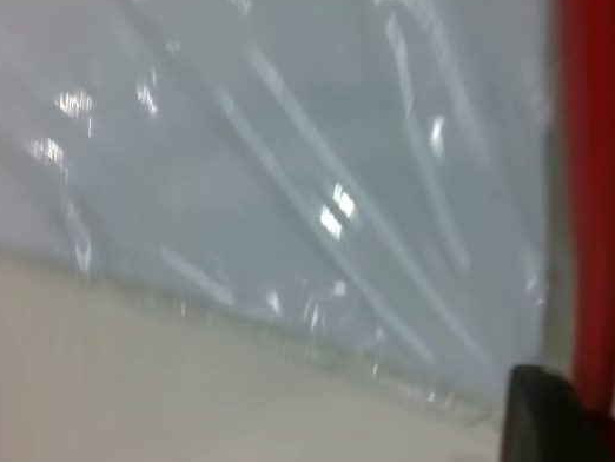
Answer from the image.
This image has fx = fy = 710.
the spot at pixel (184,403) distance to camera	20 cm.
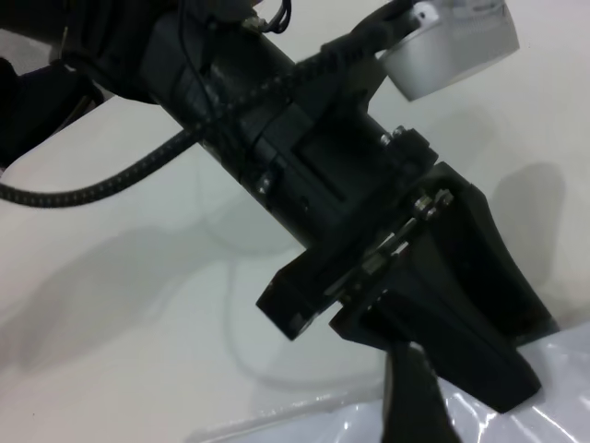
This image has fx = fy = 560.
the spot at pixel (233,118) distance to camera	21 cm.
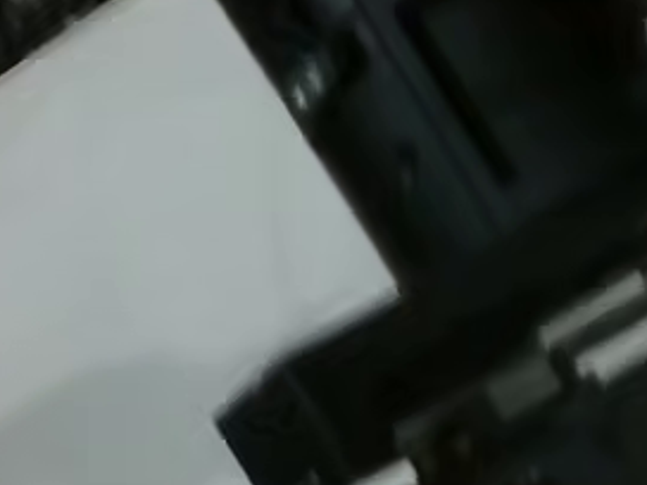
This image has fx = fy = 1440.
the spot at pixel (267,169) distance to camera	52 cm.
